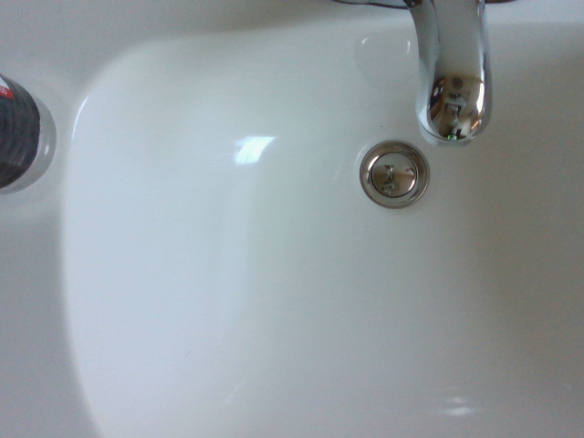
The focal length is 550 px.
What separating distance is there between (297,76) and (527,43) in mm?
135

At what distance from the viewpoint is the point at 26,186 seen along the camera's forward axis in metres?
0.32

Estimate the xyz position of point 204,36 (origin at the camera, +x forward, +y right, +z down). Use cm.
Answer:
(33.1, -5.2, -10.5)

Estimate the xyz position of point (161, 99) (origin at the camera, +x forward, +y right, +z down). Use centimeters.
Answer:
(33.4, -7.9, -6.8)

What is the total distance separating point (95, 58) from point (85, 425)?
21.3cm

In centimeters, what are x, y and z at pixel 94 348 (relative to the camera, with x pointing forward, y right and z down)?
(31.9, -11.4, 7.7)

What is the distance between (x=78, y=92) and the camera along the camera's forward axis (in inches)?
13.00

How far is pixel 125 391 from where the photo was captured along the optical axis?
31.7cm

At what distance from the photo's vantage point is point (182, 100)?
334mm

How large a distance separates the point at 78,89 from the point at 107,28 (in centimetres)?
4.0

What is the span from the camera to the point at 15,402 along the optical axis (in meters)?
0.32

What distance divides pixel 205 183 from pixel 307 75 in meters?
0.09

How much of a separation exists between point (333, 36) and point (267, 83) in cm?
4.7

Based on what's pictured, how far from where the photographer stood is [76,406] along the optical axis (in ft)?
1.04

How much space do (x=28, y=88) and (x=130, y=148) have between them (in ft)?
0.23

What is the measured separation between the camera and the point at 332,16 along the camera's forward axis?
32.6 cm

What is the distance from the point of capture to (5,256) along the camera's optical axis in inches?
12.82

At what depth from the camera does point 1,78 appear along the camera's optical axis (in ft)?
1.01
